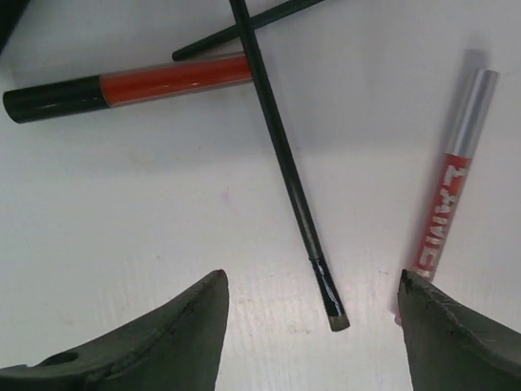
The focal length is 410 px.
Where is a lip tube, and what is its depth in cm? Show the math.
Position in the image: (93, 93)
Endpoints: (6, 109), (247, 65)
Span in the image = sqrt((247 - 6)^2 + (109 - 65)^2) = 245 px
Real span ≈ 9.6 cm
Distance = focal length * real span / span in the image = 410 * 9.6 / 245 = 16.1 cm
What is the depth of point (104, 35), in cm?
16.6
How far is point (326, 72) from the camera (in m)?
0.182
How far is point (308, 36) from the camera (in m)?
0.176
